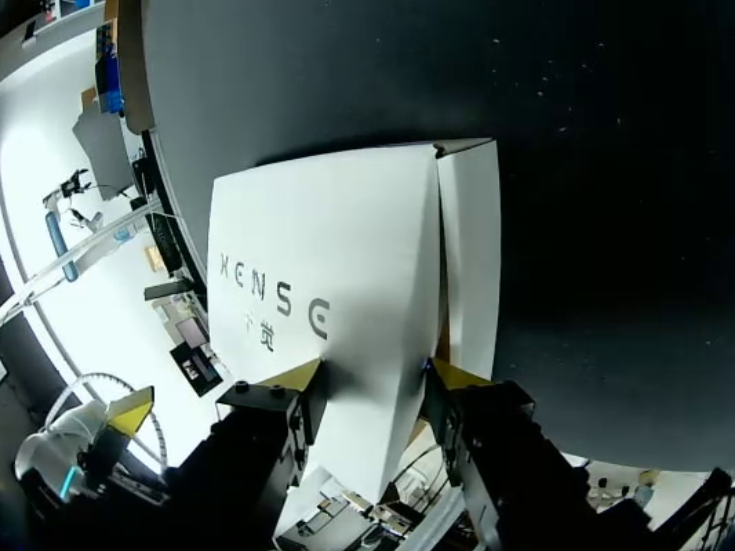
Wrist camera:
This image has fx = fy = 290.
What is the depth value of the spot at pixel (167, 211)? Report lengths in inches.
40.8 in

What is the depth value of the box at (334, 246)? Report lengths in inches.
4.3 in

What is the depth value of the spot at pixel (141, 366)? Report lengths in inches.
95.1 in

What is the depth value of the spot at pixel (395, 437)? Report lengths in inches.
4.2 in

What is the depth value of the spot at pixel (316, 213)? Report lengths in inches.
4.4 in

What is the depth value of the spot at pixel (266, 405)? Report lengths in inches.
3.0 in

